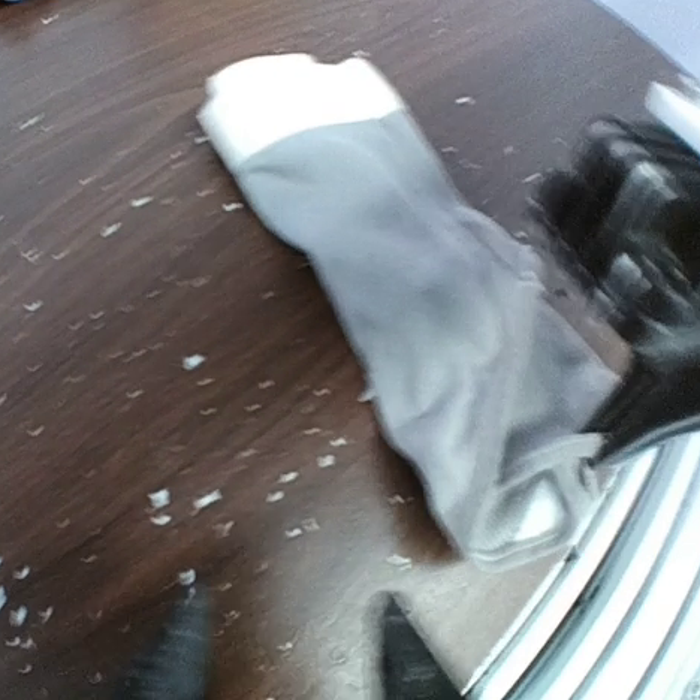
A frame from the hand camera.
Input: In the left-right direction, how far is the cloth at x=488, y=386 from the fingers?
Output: Right by 6.7 centimeters
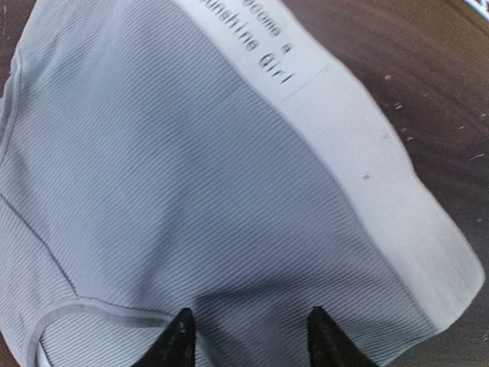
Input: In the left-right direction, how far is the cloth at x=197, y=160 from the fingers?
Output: Left by 2.2 centimeters
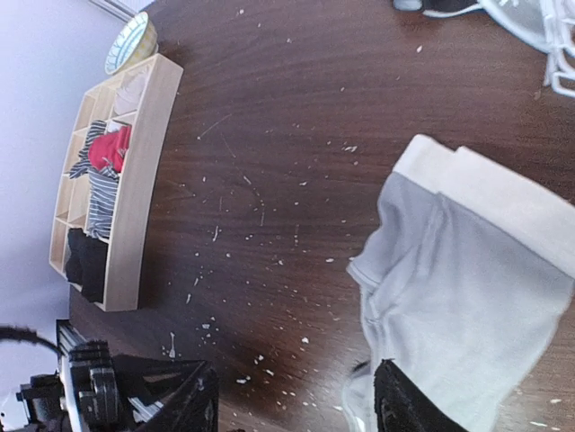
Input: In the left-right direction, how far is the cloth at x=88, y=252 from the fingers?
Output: Left by 26.6 centimeters
